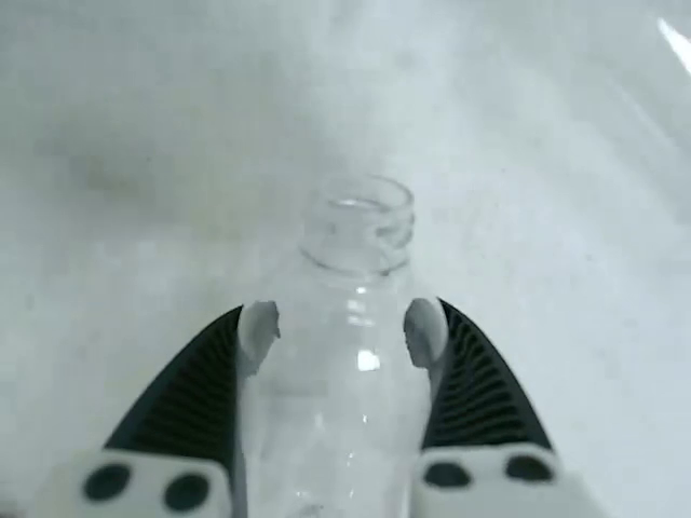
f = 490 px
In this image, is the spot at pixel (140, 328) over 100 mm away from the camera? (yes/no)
Yes.
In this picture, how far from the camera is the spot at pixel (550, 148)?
129 mm.
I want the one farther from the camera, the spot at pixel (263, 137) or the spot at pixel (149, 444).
The spot at pixel (263, 137).
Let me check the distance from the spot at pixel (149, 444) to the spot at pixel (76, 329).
95 mm.
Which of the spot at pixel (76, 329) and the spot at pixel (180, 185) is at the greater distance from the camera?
The spot at pixel (76, 329).
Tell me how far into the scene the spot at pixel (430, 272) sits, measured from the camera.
145 mm.
